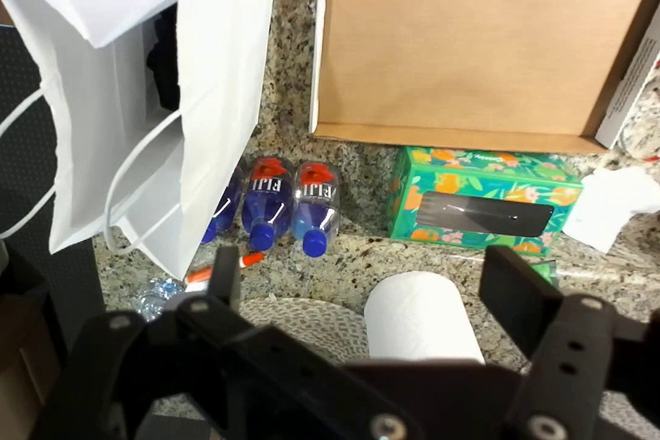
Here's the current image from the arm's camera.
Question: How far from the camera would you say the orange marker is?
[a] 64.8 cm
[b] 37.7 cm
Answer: [a]

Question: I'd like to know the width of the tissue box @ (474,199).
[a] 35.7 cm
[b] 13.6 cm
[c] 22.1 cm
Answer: [b]

